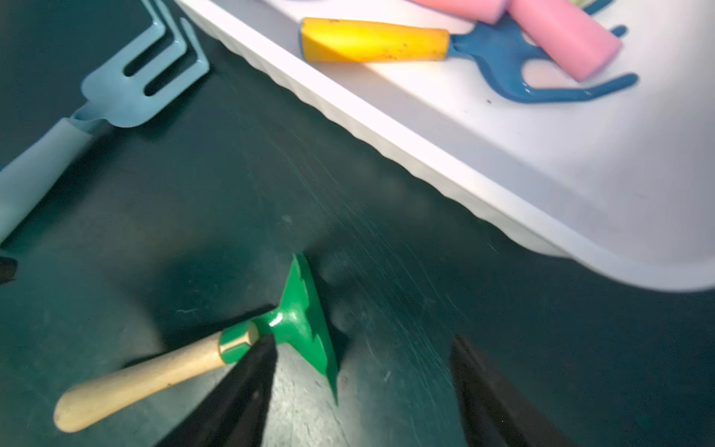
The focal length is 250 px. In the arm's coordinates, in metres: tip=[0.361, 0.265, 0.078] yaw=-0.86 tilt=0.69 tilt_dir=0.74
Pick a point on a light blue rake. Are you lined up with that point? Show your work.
Light blue rake: pixel (142, 80)
Spot straight below the gripper: (360, 327)
Error right in the image ≈ -0.169 m
Error up in the image ≈ 0.167 m
Image right, in the arm's axes = (cos(yaw), sin(yaw)) = (cos(-0.86), sin(-0.86)) = (0.652, -0.758)
Image up, in the arm's axes = (-sin(yaw), cos(yaw)) = (0.758, 0.652)
Move = error right * image right + error up * image up = -0.169 * (0.652, -0.758) + 0.167 * (0.758, 0.652) = (0.016, 0.237) m
New position = tip + move = (0.361, 0.265) + (0.016, 0.237) = (0.377, 0.502) m
Distance to move = sqrt(0.016^2 + 0.237^2) = 0.238 m
Lined up (within 0.02 m)? 0.238 >= 0.02, so no
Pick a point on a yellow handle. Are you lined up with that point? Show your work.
Yellow handle: pixel (387, 41)
Spot straight below the gripper: (360, 327)
Error right in the image ≈ 0.019 m
Error up in the image ≈ 0.175 m
Image right, in the arm's axes = (cos(yaw), sin(yaw)) = (cos(-0.86), sin(-0.86)) = (0.652, -0.758)
Image up, in the arm's axes = (-sin(yaw), cos(yaw)) = (0.758, 0.652)
Move = error right * image right + error up * image up = 0.019 * (0.652, -0.758) + 0.175 * (0.758, 0.652) = (0.145, 0.100) m
New position = tip + move = (0.361, 0.265) + (0.145, 0.100) = (0.506, 0.365) m
Distance to move = sqrt(0.145^2 + 0.100^2) = 0.176 m
Lined up (within 0.02 m)? 0.176 >= 0.02, so no
